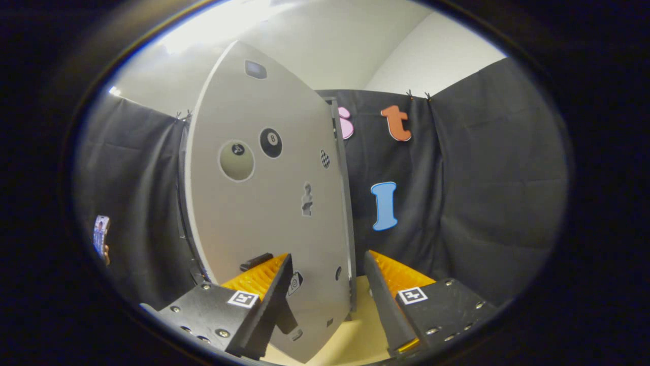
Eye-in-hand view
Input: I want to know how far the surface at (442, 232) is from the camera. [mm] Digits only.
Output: 957
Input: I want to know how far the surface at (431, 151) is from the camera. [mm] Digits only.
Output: 930
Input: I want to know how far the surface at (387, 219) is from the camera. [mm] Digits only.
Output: 1010
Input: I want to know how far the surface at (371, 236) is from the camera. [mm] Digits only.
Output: 1021
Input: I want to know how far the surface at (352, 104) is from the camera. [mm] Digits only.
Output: 934
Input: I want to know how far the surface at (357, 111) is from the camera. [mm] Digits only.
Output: 938
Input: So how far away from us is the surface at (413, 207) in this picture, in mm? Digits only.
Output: 993
